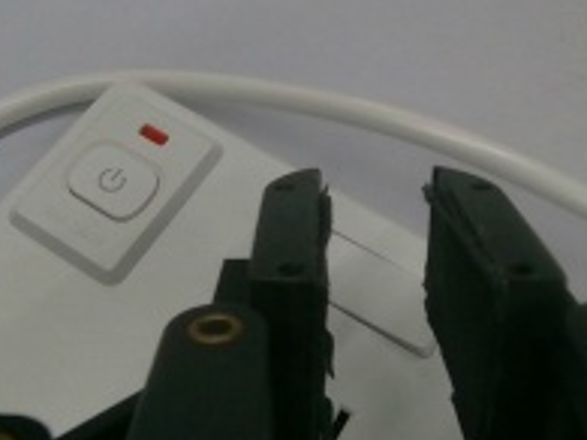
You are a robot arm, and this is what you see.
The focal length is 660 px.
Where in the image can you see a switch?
column 109, row 188
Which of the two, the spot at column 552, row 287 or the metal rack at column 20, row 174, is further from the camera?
This photo doesn't show any metal rack.
